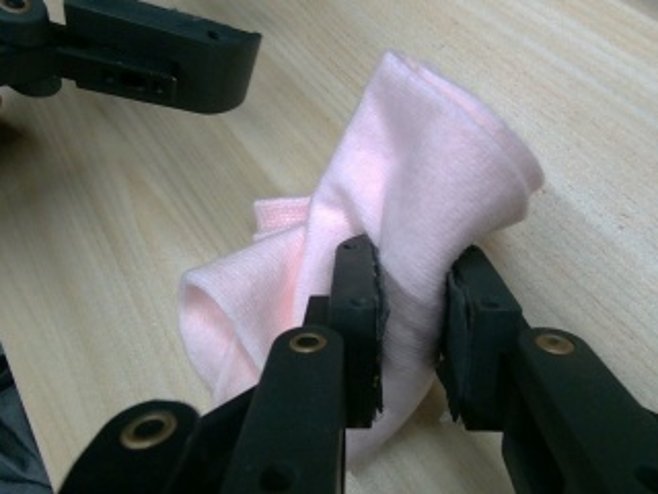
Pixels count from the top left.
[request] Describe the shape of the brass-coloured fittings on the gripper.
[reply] Round, like rings
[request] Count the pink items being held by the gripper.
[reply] Just one
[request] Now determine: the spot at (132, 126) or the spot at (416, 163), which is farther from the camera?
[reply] the spot at (132, 126)
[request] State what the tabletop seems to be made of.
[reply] The tabletop seems to be made of light-coloured wood or a wood-look laminate.
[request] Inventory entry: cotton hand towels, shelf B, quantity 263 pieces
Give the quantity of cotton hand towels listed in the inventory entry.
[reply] The entry lists 263 pieces.
